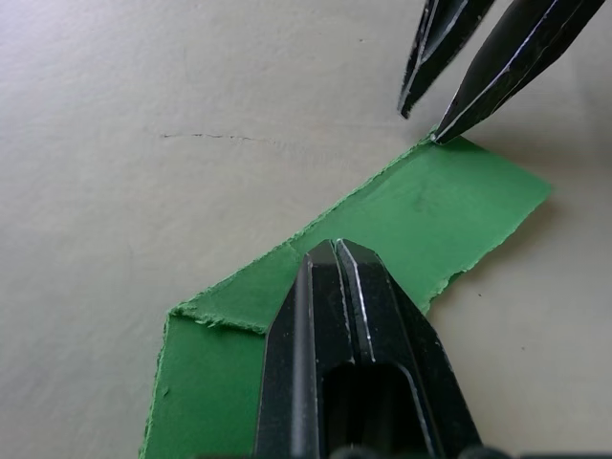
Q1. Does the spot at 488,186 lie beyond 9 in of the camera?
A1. no

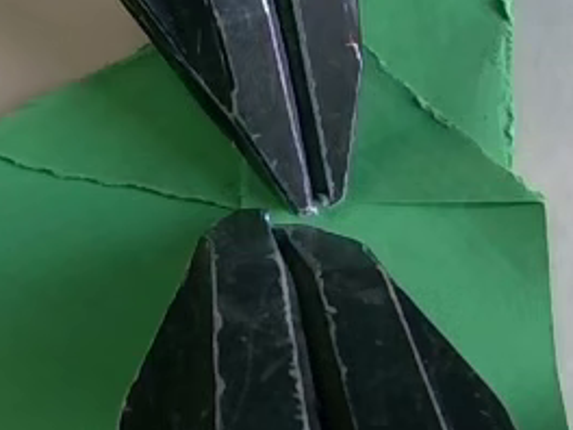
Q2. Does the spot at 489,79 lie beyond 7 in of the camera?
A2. no

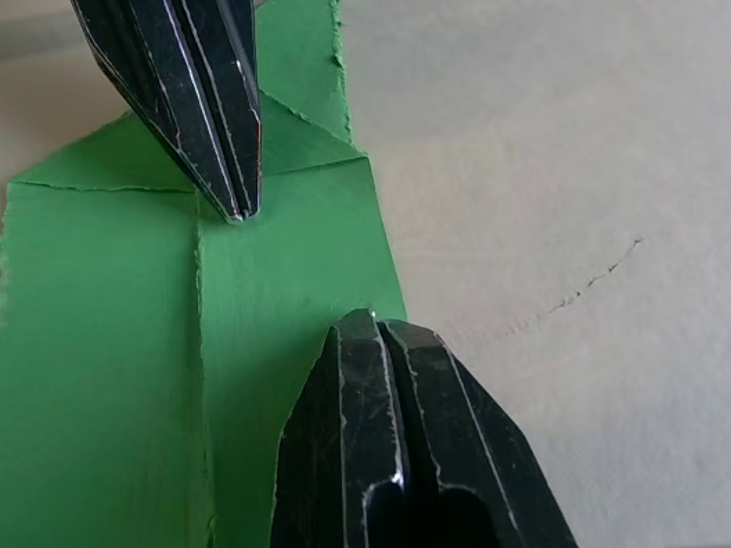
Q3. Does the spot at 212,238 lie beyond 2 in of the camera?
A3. yes

